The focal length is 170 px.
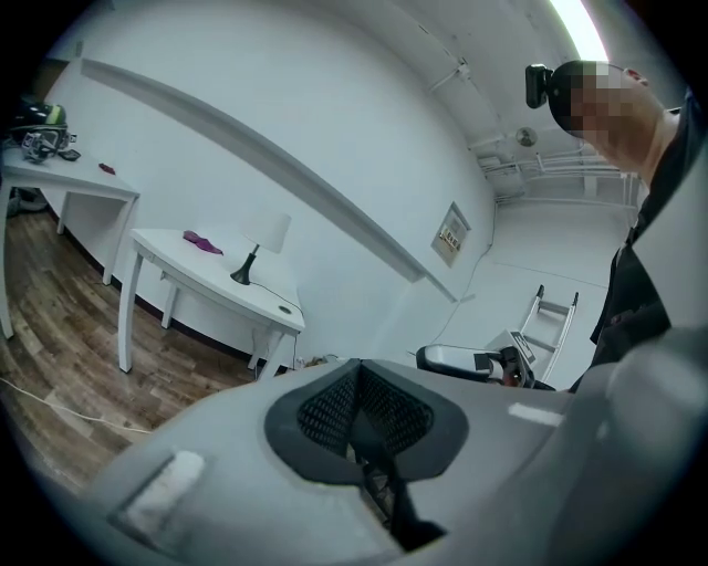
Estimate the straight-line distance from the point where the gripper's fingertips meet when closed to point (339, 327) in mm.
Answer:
1319

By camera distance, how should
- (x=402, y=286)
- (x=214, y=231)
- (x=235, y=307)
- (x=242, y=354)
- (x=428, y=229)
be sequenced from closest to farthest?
(x=235, y=307) < (x=214, y=231) < (x=242, y=354) < (x=428, y=229) < (x=402, y=286)

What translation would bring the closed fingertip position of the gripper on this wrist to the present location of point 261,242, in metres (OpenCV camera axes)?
(-0.380, -0.187, 0.481)

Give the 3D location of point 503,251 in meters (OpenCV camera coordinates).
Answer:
(1.740, -0.303, 1.603)

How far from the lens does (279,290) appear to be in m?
0.876

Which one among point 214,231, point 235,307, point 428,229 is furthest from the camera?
point 428,229

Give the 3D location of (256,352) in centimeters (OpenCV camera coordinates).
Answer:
(-74.3, 55.3, 105.5)

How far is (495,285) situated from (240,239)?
236.6 cm

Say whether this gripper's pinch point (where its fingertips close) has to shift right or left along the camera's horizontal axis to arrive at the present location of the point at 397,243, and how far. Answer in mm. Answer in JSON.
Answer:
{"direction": "right", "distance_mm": 304}

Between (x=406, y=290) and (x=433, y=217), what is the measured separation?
0.719 meters

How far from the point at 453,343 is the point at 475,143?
7.279 feet

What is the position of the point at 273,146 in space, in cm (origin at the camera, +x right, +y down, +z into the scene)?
(-49.9, -77.9, 78.4)

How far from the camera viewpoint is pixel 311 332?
1269mm

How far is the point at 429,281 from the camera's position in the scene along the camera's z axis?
5.153 ft

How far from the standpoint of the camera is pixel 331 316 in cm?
131.2

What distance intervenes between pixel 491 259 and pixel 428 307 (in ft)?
3.379

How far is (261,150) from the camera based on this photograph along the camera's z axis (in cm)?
83.4

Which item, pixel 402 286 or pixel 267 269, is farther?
pixel 402 286

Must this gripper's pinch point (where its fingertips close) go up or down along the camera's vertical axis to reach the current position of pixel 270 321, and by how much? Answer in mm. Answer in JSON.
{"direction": "down", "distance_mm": 119}

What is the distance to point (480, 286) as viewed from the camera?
65.57 inches

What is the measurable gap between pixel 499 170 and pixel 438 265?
56.79 inches

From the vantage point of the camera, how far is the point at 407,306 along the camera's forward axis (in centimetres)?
156.1

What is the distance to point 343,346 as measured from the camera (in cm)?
142.8

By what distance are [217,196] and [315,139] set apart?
0.702m

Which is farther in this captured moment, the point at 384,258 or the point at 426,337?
the point at 426,337

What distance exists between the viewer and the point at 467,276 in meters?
1.752

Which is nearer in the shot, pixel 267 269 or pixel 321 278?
pixel 267 269
